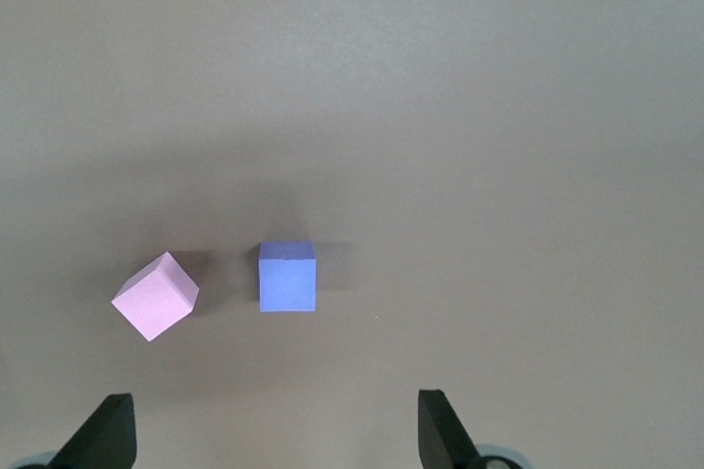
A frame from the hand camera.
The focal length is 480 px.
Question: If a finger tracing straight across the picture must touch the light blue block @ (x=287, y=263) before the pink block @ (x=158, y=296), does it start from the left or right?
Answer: Right

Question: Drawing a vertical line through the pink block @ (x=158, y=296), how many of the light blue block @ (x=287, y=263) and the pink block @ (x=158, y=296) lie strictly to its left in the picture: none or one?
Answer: None

